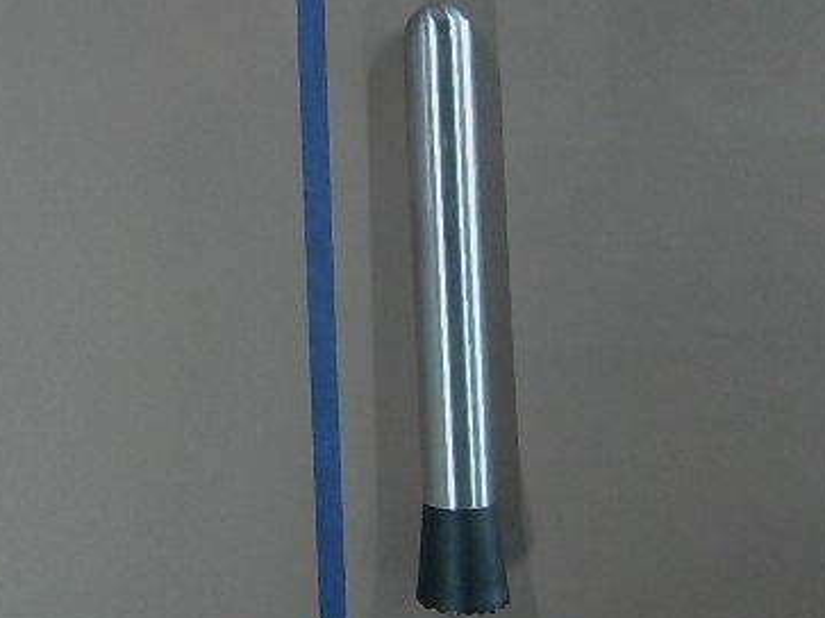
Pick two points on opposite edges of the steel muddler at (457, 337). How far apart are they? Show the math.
Physical size ≈ 20.8 cm
Edges: (452, 5), (462, 614)
Size in the image = √((462 - 452)² + (614 - 5)²) = 609 px
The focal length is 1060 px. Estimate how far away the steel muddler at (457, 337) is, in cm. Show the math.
Distance = focal length × physical size / size in the image = 1060 × 20.8 / 609 = 36.2 cm
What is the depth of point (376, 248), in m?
0.380
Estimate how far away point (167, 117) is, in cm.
37.7
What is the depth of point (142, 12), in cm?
37.5
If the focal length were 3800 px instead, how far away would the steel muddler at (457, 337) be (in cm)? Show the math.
Distance = focal length × physical size / size in the image = 3800 × 20.8 / 609 = 129.8 cm
